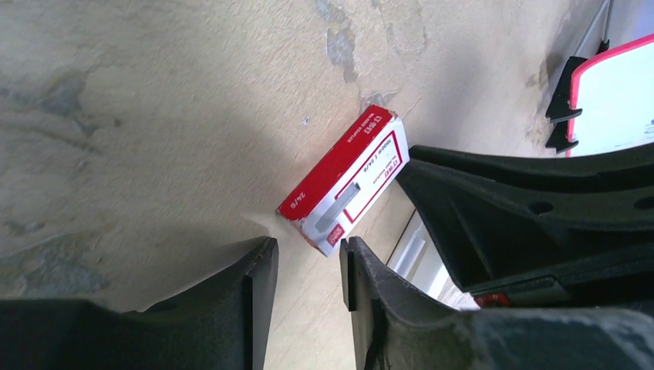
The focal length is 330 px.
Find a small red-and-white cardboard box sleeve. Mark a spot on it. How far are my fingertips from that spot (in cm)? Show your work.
Where the fingertips would meet: pixel (314, 244), depth ≈ 14.8 cm
Small red-and-white cardboard box sleeve: pixel (325, 206), depth ≈ 14.4 cm
Forward = object depth − fingertip depth = 14.4 − 14.8 = -0.4 cm
Right of the fingertips ≈ 0.5 cm
Down from the fingertips ≈ -1.7 cm
Total distance = √(forward² + right² + down²) = √((-0.4)² + 0.5² + (-1.7)²) = 1.8 cm
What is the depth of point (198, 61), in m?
0.095
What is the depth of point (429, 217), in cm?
18.7
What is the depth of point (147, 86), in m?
0.088
